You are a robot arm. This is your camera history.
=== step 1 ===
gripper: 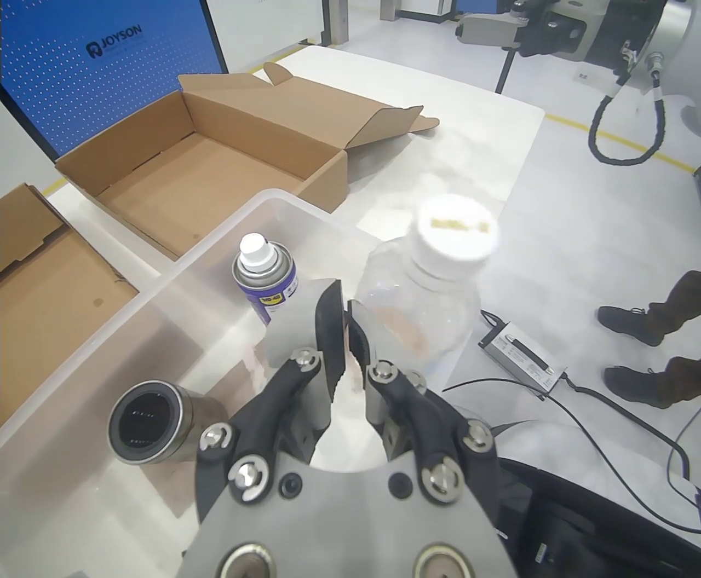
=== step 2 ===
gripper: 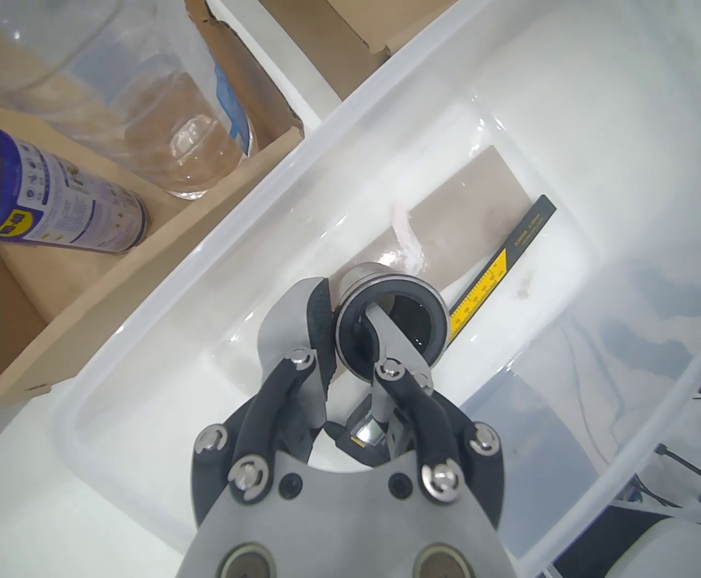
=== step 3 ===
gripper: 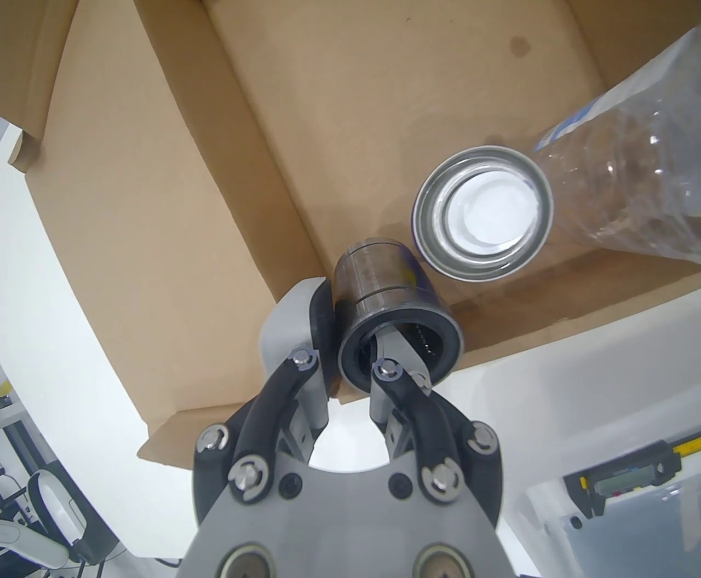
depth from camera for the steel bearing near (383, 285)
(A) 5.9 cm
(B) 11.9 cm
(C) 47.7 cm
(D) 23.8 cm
B
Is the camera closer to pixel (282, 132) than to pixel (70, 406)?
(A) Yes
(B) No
A
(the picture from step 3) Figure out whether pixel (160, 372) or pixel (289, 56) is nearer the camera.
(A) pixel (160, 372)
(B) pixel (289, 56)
B
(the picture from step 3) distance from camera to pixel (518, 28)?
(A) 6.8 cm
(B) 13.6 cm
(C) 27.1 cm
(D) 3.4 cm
B
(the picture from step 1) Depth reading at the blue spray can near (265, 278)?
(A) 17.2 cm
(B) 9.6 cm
A
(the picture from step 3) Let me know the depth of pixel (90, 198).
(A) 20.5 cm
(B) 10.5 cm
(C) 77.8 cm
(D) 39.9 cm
A
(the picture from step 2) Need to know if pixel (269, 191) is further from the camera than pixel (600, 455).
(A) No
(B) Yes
A
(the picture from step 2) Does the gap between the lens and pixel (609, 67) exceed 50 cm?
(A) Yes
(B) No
B
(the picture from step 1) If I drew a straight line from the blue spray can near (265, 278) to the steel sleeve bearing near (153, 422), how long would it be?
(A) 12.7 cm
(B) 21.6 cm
A
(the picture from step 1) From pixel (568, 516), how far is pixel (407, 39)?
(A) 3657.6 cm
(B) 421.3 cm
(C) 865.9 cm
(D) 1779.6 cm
B
